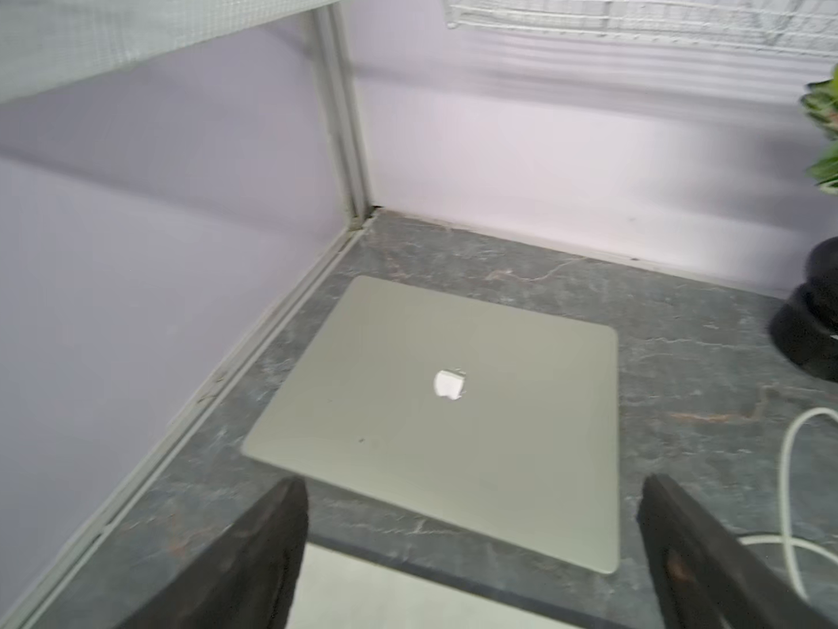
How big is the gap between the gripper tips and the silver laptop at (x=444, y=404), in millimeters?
264
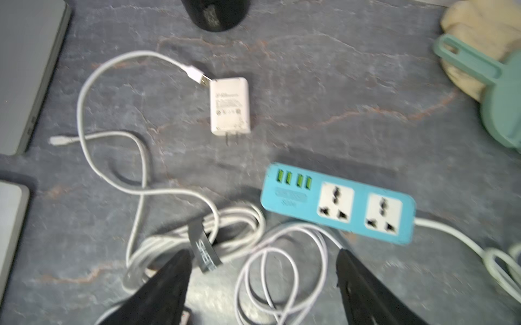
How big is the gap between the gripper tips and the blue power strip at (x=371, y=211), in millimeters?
149
